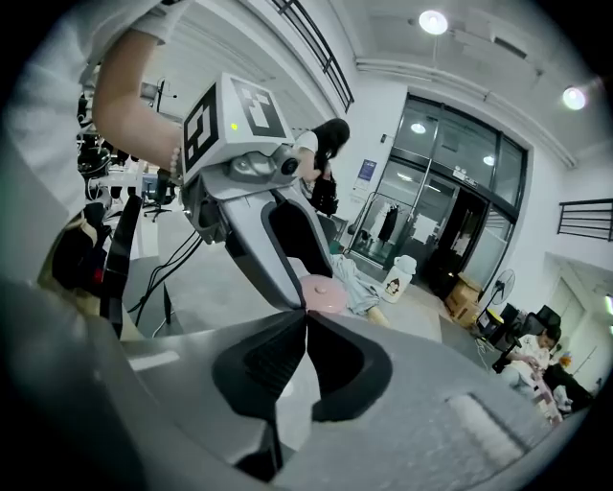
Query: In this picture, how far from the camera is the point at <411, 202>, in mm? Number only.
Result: 2666
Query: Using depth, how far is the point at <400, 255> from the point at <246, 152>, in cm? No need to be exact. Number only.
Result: 351
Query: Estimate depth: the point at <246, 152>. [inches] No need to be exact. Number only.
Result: 4
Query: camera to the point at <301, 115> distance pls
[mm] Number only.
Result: 2504
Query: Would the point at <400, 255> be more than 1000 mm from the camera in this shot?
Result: yes
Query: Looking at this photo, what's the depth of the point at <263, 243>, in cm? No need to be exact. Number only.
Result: 11
